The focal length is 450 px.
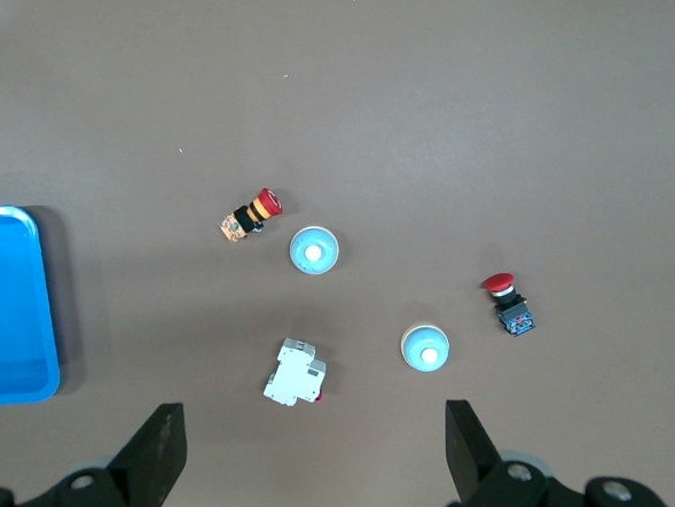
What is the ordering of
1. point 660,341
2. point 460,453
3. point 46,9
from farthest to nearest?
point 660,341
point 46,9
point 460,453

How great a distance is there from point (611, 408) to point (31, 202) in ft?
2.762

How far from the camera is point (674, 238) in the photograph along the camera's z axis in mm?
574

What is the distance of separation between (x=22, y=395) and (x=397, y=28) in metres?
0.686

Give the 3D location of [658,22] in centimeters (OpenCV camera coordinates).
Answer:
(39.8, -28.7, 53.7)

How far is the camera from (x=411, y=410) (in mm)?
621

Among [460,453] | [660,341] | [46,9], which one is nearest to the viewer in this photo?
[460,453]

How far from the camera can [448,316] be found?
0.600 m

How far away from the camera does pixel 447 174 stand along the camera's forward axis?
572 millimetres

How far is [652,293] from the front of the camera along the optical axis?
0.586m

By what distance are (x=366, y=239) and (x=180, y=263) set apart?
0.251 meters

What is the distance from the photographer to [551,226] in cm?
57.7

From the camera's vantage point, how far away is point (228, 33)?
55.3cm

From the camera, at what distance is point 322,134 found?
1.866ft

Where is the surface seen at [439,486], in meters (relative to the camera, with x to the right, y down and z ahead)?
(0.147, 0.336, 0.637)

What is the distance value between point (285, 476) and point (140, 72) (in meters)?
0.585

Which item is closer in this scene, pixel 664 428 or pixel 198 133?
pixel 198 133

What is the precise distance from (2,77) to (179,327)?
0.393 meters

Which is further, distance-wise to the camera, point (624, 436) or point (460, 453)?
point (624, 436)

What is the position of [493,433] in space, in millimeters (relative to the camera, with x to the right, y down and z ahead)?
(220, 254, 623)

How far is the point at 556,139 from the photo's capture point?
0.561 meters

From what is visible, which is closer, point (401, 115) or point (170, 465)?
point (170, 465)

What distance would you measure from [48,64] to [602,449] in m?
0.910
